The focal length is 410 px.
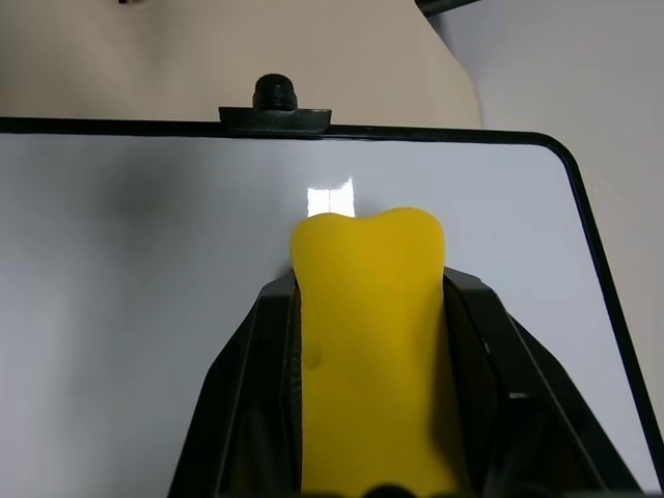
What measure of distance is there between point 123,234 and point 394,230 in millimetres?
67

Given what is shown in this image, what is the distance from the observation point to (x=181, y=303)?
0.330 feet

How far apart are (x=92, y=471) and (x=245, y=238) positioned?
0.062 metres

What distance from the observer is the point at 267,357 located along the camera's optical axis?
0.068 metres

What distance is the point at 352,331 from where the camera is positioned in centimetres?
8.4

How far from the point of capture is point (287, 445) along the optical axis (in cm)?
6.5

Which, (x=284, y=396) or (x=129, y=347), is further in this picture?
(x=129, y=347)

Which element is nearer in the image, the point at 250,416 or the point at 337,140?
the point at 250,416

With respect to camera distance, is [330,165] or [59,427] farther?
[330,165]

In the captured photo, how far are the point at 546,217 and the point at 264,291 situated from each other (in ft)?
0.294

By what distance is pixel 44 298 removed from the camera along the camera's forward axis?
0.313ft

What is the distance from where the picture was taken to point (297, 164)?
119mm

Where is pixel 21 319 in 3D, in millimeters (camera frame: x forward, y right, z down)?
(93, -70, 16)

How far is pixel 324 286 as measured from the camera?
0.088 metres

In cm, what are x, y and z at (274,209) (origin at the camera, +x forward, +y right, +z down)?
(11.4, -1.4, -1.1)

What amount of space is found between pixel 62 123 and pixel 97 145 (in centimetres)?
1.1

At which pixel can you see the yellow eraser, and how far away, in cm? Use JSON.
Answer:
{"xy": [367, 343], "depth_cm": 8.3}

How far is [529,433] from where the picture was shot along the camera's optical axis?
62 mm
